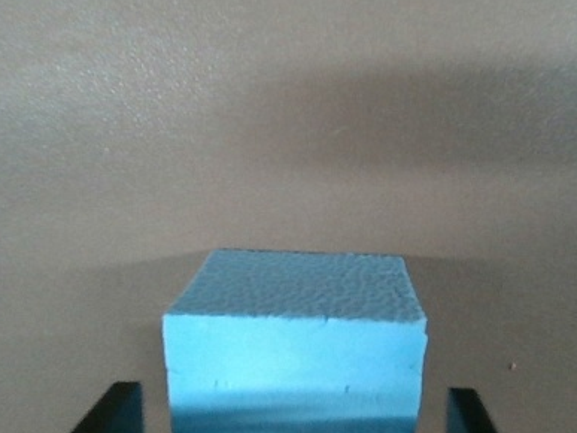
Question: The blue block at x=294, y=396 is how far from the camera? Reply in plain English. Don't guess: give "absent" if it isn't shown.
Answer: The range from the camera to the blue block at x=294, y=396 is 123 mm.

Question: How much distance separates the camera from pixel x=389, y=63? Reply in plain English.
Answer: The depth of pixel x=389, y=63 is 169 mm.

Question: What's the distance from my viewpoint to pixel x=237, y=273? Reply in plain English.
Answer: The camera is separated from pixel x=237, y=273 by 155 mm.

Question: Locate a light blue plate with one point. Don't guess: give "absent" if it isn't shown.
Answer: absent

